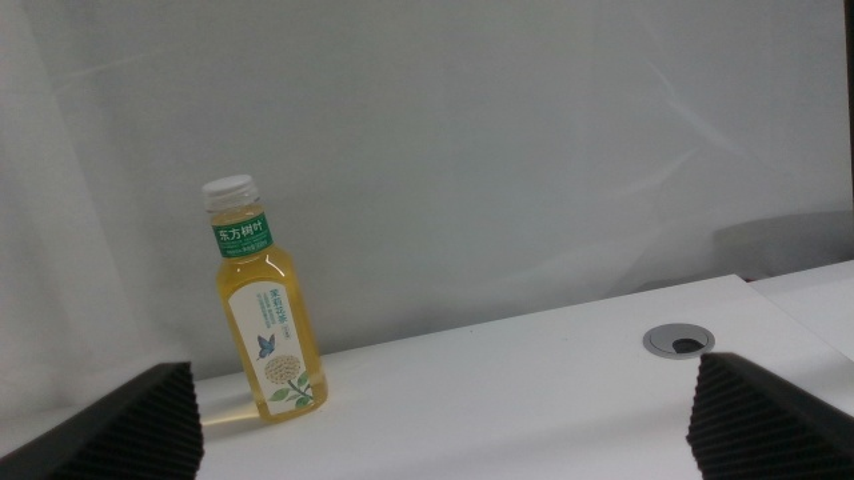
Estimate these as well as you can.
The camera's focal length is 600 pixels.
**Question:** Quick check: the bottle wider than 30 millimetres?
[A] No [B] Yes
**Answer:** [B]

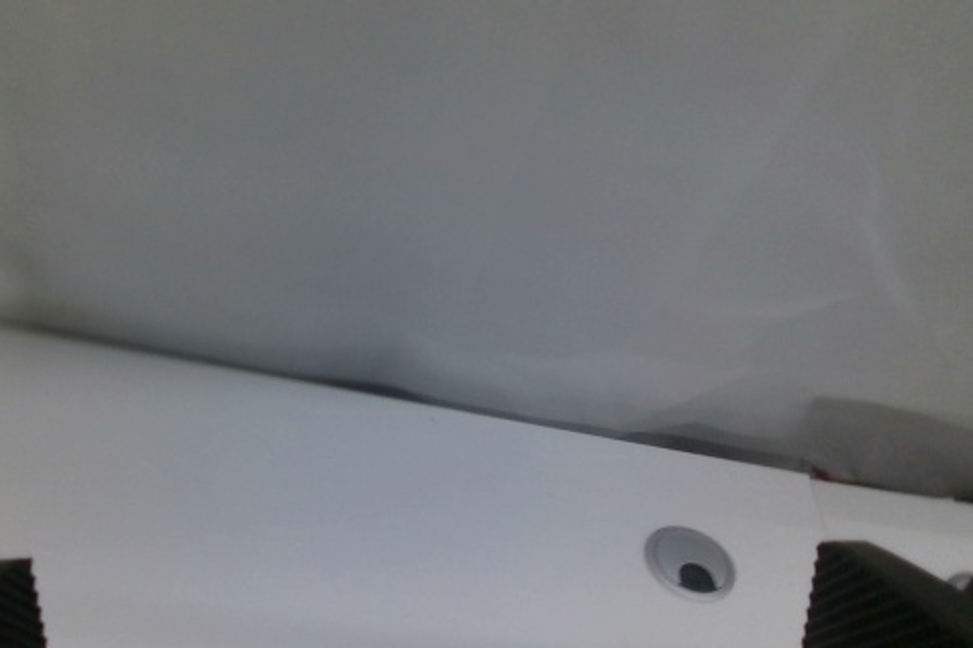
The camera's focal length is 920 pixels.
**Question:** Quick check: the round grey grommet at <690, 561> wider than 40 millimetres?
[A] Yes [B] No
**Answer:** [A]

